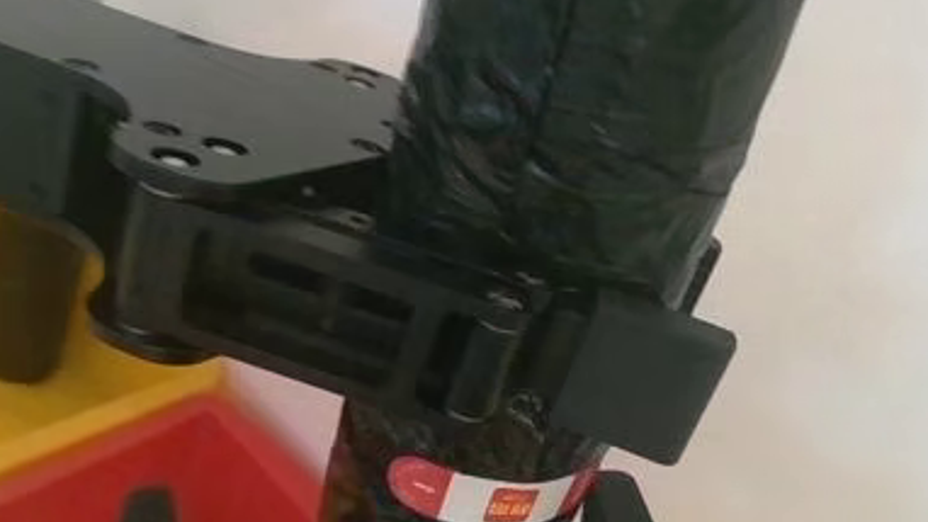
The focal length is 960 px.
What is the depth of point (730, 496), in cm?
27.8
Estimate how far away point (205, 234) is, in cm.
11.3
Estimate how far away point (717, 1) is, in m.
0.095
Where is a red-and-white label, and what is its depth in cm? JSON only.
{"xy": [453, 498], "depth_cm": 14.0}
